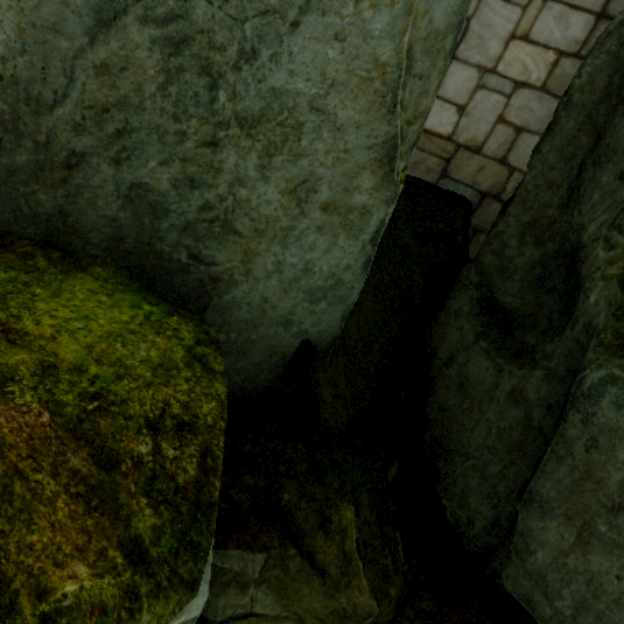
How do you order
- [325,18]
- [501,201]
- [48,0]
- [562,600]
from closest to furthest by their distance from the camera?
[48,0] → [325,18] → [562,600] → [501,201]

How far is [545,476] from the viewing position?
3.30m

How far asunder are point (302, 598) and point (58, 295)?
2.34 metres

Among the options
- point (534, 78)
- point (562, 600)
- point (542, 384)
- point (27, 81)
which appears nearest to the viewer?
point (27, 81)

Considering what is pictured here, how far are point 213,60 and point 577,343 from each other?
2.66m

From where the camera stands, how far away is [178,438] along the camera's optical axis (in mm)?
2313

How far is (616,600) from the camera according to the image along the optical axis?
2939 millimetres

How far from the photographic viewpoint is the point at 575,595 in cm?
311

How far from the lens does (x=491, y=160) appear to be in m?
5.38

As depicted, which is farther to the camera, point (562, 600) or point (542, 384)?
point (542, 384)

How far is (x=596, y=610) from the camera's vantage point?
3020 millimetres

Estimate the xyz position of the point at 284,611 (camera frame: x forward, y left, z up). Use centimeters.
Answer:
(340, 20, -176)

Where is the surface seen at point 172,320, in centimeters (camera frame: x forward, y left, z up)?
(268, 74, -3)

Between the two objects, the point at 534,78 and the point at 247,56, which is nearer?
the point at 247,56

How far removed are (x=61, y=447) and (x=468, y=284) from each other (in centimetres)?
323

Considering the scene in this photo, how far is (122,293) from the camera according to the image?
8.64 feet

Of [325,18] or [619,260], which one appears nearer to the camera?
[325,18]

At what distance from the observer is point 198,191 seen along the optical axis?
261cm

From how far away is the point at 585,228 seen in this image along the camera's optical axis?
11.7ft

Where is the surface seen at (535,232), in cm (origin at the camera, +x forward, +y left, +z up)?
(391, -154, 59)

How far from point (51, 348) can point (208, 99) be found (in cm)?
134

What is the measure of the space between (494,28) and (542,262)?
252 centimetres

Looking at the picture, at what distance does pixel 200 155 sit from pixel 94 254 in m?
0.79
